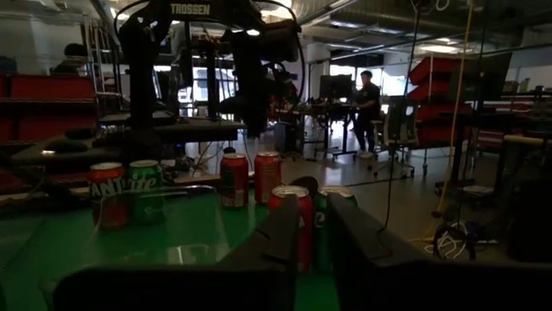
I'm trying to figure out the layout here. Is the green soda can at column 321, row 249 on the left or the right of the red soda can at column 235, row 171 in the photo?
right
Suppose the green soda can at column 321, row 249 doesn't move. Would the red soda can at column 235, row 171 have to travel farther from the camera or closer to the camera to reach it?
closer
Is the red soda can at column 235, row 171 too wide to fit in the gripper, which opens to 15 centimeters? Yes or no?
no
